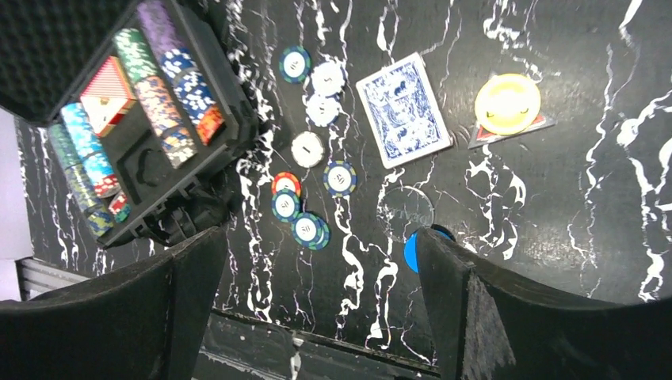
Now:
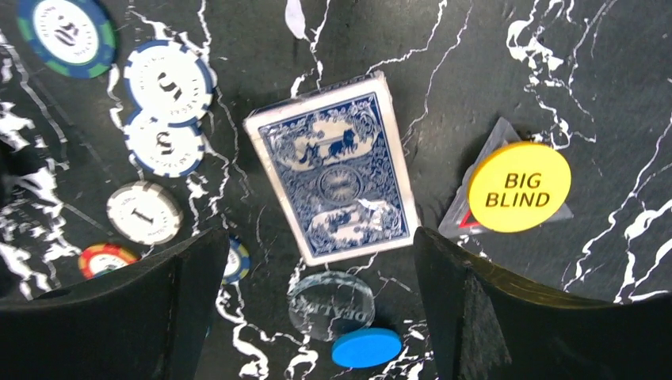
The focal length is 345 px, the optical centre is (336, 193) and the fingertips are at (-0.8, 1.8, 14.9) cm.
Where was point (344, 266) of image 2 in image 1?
[412, 180]
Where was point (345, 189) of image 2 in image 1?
[403, 113]
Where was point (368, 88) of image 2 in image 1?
[411, 58]
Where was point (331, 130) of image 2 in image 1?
[394, 81]
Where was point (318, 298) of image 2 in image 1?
[395, 206]
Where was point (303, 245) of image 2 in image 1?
[383, 153]
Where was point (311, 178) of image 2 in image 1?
[386, 109]
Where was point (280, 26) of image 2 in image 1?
[375, 46]
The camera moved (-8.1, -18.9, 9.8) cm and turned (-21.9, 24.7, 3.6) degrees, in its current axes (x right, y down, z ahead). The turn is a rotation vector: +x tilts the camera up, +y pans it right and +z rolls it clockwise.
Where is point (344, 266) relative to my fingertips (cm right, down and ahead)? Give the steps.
Match in image 1: (412, 180)
Lens distortion: small
Corrected for the turn = (412, 180) rotated by (21.9, -24.7, -3.6) degrees = (253, 36)
Shift in y = 36 − 266 = -230 px
Pixels from centre = 36 − 193 = -157 px
Depth = (focal length × move down − pixels from centre × move ahead) / shift = (345 × (-18.9) − (-157) × 9.8) / (-230) = (-6520.5 − (-1538.6)) / (-230) = -4981.9 / (-230) = 21.7 cm
Right of the camera = (x − centre x) × depth / focal length = (344 − 336) × 21.7 / 345 = 0.5 cm
Down from the camera = (y − centre y) × depth / focal length = (266 − 193) × 21.7 / 345 = 4.6 cm
Offset = (right, down, depth) − fingertips = (0.5, 4.6, 21.7) − (-0.8, 1.8, 14.9) = (1.3, 2.8, 6.8) cm
Between the fingers? no
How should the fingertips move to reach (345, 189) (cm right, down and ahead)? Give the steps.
Match in image 1: (403, 113)
Lens distortion: small
Corrected for the turn = (403, 113) rotated by (21.9, -24.7, -3.6) degrees = (237, -53)
Shift in y = -53 − 189 = -242 px
Pixels from centre = -53 − 193 = -246 px
Depth = (focal length × move down − pixels from centre × move ahead) / shift = (345 × (-18.9) − (-246) × 9.8) / (-242) = (-6520.5 − (-2410.8)) / (-242) = -4109.7 / (-242) = 17.0 cm
Right of the camera = (x − centre x) × depth / focal length = (345 − 336) × 17.0 / 345 = 0.4 cm
Down from the camera = (y − centre y) × depth / focal length = (189 − 193) × 17.0 / 345 = -0.2 cm
Offset = (right, down, depth) − fingertips = (0.4, -0.2, 17.0) − (-0.8, 1.8, 14.9) = (1.2, -2.0, 2.1) cm
Between the fingers? no
